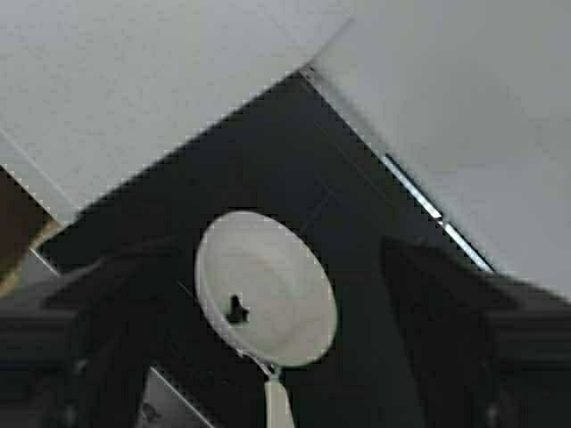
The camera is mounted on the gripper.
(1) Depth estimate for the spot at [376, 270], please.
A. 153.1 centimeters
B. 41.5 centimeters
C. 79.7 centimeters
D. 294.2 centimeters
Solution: C
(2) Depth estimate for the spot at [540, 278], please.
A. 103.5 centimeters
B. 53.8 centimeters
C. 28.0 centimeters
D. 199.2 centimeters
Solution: A
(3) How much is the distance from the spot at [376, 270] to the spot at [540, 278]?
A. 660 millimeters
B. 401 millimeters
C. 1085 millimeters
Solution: B
